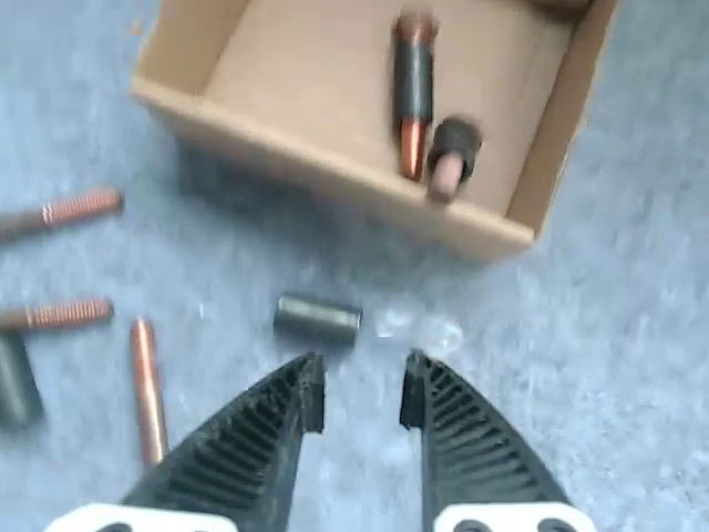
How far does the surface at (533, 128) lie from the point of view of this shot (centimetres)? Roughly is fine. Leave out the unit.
23

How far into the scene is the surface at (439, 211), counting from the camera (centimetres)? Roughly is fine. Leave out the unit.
17

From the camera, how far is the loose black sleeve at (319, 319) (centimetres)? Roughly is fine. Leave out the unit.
20

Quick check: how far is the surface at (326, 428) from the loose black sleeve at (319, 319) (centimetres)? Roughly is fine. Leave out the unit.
5

